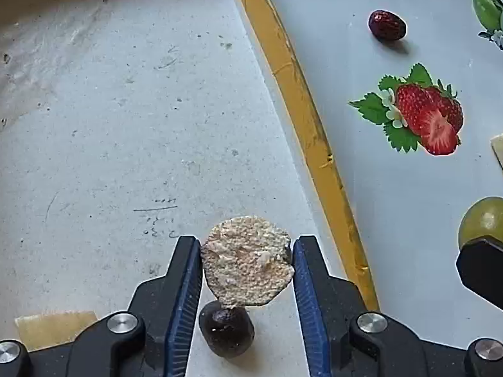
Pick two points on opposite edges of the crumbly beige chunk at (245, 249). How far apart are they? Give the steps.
Real span ≈ 2.8 cm
Opposite edges: (242, 216), (252, 305)
Apparent span = √((252 − 242)² + (305 − 216)²) = 90 px
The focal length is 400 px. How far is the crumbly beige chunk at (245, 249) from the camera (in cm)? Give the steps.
Depth = focal length × real span / apparent span = 400 × 2.8 / 90 = 12.4 cm
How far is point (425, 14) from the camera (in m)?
0.30
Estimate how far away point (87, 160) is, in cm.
20.1
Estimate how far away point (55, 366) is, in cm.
6.8
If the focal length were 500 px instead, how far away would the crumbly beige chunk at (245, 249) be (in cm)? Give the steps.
Depth = focal length × real span / apparent span = 500 × 2.8 / 90 = 15.6 cm
